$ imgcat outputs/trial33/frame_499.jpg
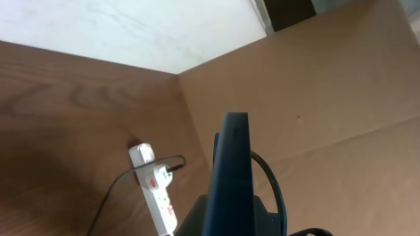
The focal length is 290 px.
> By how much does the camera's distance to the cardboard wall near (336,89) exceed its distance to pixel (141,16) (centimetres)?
About 39.0 cm.
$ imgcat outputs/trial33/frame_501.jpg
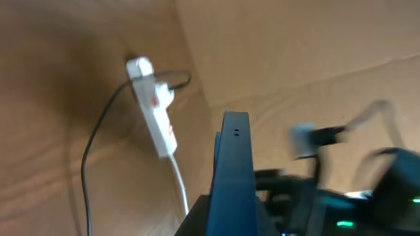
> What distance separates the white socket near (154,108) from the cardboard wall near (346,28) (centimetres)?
About 62.1 cm.
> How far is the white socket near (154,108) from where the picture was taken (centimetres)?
About 57.6 cm.
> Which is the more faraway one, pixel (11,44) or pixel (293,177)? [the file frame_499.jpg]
Pixel (293,177).
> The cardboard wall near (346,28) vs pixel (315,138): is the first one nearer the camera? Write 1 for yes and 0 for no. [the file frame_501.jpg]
0
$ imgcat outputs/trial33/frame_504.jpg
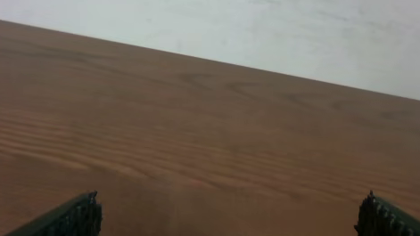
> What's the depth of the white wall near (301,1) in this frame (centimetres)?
About 53.8 cm.
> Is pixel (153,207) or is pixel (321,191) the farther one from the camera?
Pixel (321,191).
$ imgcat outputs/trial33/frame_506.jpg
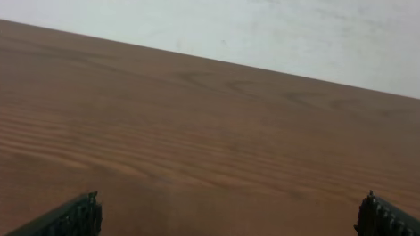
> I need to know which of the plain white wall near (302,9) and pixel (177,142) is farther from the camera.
The plain white wall near (302,9).
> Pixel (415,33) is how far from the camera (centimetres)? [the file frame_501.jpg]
About 77.7 cm.
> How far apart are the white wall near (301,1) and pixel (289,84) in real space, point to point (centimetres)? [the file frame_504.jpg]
About 16.3 cm.
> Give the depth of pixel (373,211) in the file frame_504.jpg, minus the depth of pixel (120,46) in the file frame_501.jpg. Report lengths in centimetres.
-49.7 cm.
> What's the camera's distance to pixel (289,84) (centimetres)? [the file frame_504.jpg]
About 58.5 cm.
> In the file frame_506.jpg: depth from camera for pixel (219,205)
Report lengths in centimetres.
About 30.5 cm.
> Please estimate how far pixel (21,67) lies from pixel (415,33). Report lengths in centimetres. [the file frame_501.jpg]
About 93.3 cm.
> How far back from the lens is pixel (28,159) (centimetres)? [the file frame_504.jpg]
About 31.7 cm.
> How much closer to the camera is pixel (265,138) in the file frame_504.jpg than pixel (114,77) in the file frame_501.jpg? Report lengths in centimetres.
12.0 cm.
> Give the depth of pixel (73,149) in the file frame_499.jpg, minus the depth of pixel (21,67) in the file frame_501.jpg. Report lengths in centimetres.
15.4 cm.
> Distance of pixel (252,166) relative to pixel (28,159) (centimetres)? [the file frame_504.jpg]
About 24.8 cm.
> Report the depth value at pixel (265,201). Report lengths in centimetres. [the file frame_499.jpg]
About 97.6 cm.
